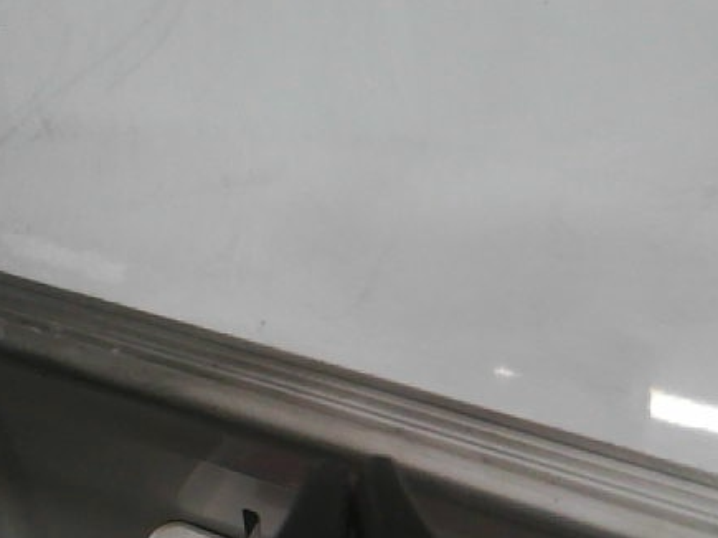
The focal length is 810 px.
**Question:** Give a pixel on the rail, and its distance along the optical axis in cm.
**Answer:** x=319, y=398, 20.4 centimetres

